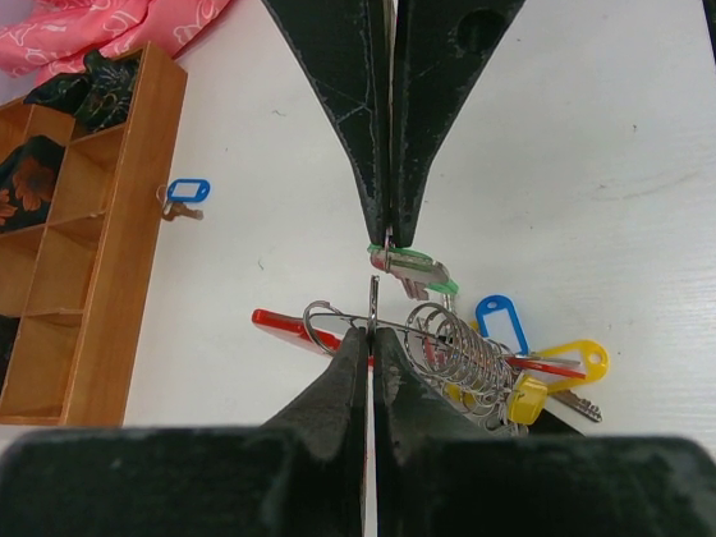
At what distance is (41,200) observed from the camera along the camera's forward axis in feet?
1.515

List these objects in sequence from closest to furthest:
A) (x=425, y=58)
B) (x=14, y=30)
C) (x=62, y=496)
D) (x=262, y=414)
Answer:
(x=62, y=496)
(x=425, y=58)
(x=262, y=414)
(x=14, y=30)

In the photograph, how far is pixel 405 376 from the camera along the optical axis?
0.102m

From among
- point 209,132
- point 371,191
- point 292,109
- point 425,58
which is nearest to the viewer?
point 425,58

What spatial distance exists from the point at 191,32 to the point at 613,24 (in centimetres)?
38.3

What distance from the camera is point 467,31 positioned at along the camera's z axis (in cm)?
8.0

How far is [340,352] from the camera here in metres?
0.120

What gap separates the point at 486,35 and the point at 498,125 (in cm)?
25.7

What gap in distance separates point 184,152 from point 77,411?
0.239m

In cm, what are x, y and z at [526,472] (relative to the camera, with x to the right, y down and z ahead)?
(1.1, 1.3, 3.1)

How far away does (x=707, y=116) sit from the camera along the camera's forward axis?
0.860 feet

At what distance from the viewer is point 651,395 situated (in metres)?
0.236

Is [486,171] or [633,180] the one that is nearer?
[633,180]

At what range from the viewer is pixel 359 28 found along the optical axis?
8.1cm

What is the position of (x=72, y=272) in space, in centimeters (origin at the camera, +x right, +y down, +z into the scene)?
(-26.2, 0.4, 46.5)

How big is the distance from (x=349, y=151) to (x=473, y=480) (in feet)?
0.286

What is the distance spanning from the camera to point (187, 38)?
500mm

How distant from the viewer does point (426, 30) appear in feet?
0.264

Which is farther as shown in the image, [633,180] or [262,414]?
[262,414]

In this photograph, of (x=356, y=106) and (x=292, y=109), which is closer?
(x=356, y=106)

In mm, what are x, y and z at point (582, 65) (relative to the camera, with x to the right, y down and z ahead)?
(141, -127, 307)

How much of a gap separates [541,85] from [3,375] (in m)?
0.464

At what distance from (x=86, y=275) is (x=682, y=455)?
1.717 feet
